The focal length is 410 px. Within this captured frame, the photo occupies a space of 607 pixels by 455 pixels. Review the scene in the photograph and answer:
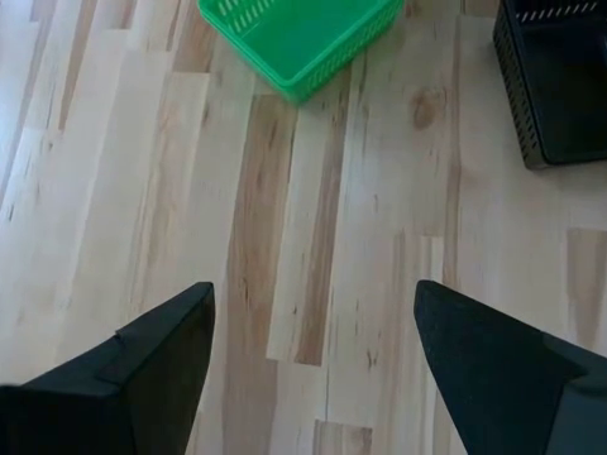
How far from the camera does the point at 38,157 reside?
0.38 m

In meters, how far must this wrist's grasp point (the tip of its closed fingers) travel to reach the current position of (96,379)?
0.06

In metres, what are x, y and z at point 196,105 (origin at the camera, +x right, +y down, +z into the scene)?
(-0.100, -0.114, 0.379)

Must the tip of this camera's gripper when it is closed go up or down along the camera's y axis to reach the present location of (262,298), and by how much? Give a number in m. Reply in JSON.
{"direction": "down", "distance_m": 0.039}

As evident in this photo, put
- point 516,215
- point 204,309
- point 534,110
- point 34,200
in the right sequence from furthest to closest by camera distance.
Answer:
point 34,200
point 516,215
point 534,110
point 204,309

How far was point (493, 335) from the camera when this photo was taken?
0.250 feet

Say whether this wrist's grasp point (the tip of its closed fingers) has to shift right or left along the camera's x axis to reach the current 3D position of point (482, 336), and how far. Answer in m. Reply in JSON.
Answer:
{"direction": "right", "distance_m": 0.029}

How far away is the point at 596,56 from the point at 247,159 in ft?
1.03

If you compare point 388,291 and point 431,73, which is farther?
point 431,73

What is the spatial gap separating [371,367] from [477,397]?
25.2cm

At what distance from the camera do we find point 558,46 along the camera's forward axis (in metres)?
0.37

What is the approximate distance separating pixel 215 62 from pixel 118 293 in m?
0.23

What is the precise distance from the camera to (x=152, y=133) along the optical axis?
37.5 centimetres

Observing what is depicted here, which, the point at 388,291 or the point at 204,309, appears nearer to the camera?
the point at 204,309

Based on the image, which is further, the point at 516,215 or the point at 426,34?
the point at 426,34

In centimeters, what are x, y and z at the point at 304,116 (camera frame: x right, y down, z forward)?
(0.0, -9.9, 36.9)

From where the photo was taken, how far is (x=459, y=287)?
1.081ft

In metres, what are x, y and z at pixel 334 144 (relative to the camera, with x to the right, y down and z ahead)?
(0.027, -0.073, 0.362)

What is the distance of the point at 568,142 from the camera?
0.35m

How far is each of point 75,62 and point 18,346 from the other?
276 millimetres

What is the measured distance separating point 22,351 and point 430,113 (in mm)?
411

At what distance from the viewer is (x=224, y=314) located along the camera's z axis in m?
0.34

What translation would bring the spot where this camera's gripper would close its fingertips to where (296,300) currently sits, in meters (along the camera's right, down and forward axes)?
(-0.011, 0.039, 0.226)

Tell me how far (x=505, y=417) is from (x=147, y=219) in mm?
337

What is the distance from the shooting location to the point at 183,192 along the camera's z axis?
0.36 metres

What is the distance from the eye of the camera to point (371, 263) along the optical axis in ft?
1.11

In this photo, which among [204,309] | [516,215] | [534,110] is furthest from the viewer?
[516,215]
